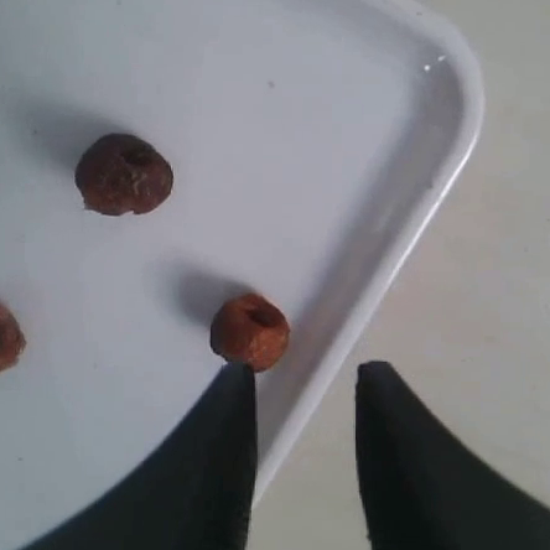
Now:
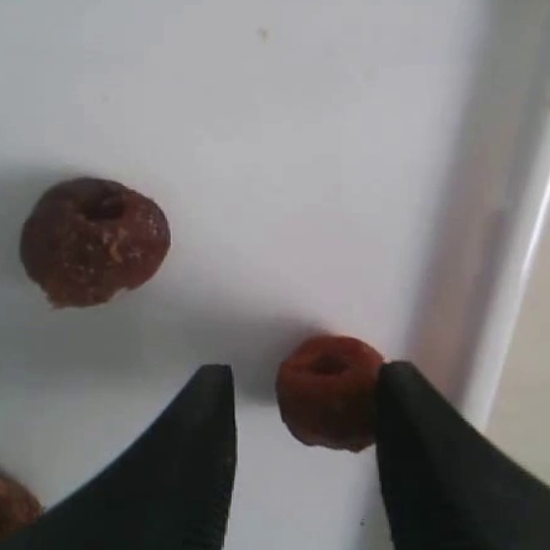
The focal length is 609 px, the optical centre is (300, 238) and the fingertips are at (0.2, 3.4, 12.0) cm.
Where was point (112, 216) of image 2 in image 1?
[141, 164]
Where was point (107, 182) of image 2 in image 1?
[144, 143]
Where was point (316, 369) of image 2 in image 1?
[251, 316]
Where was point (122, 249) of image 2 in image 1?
[140, 186]
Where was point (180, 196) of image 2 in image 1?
[186, 167]
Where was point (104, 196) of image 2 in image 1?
[140, 150]
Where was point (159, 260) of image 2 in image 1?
[159, 202]
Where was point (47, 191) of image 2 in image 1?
[106, 135]
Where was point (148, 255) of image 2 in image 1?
[154, 196]
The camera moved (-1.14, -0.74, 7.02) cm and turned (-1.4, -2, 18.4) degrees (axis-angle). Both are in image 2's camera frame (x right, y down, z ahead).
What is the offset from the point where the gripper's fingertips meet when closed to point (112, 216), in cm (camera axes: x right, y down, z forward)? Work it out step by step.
Same point in image 1: (141, 164)
Lens distortion: small
With the camera's turn undone = (141, 164) rotated by (1.4, 2, -18.4) degrees = (145, 200)
Parallax in x = 145 - 112 = 33 px
Pixels from centre = 145 - 300 = -155 px
Depth = (focal length × move right - pixels from centre × move ahead) / parallax = (609 × (-1.14) - (-155) × 7.02) / 33 = (-694.26 - (-1088.1)) / 33 = 393.84 / 33 = 11.9 cm
Right of the camera = (x - centre x) × depth / focal length = (112 - 300) × 11.9 / 609 = -3.7 cm
Down from the camera = (y - centre y) × depth / focal length = (216 - 238) × 11.9 / 609 = -0.4 cm
From the fingertips = (right, down, depth) - fingertips = (-3.7, -0.4, 11.9) - (0.2, 3.4, 12.0) = (-3.9, -3.8, -0.1) cm
If I closed now, would that point be between the fingertips? no
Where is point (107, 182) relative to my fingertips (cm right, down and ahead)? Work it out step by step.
Same point in image 1: (144, 143)
Lens distortion: small
With the camera's turn undone = (144, 143) rotated by (1.4, 2, -18.4) degrees = (142, 179)
Parallax in x = 142 - 107 = 35 px
Pixels from centre = 142 - 300 = -158 px
Depth = (focal length × move right - pixels from centre × move ahead) / parallax = (609 × (-1.14) - (-158) × 7.02) / 35 = (-694.26 - (-1109.16)) / 35 = 414.9 / 35 = 11.9 cm
Right of the camera = (x - centre x) × depth / focal length = (107 - 300) × 11.9 / 609 = -3.8 cm
Down from the camera = (y - centre y) × depth / focal length = (182 - 238) × 11.9 / 609 = -1.1 cm
From the fingertips = (right, down, depth) - fingertips = (-3.8, -1.1, 11.9) - (0.2, 3.4, 12.0) = (-4.0, -4.5, -0.1) cm
If I closed now, would that point be between the fingertips? no
